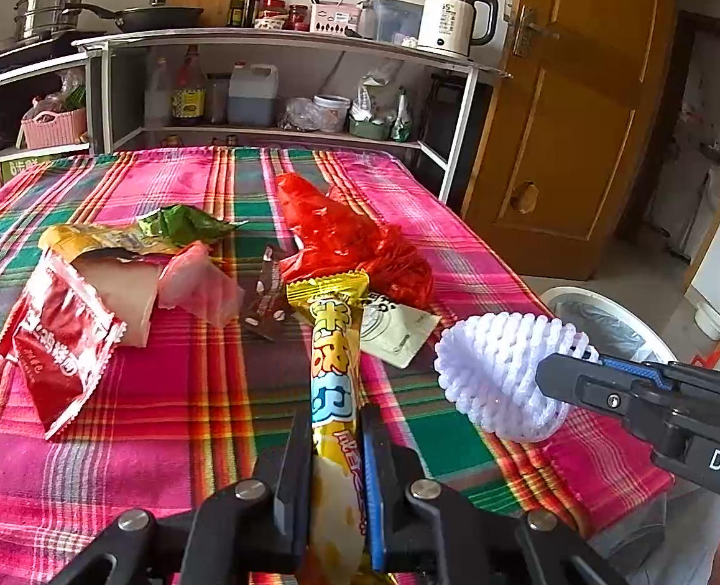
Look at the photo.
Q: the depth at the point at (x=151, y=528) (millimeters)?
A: ~58 mm
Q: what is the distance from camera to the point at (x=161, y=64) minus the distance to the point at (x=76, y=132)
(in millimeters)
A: ~193 mm
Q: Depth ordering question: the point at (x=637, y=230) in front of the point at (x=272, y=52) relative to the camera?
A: nope
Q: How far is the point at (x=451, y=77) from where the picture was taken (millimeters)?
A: ~1259 mm
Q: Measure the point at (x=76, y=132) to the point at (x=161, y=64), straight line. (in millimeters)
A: ~381 mm
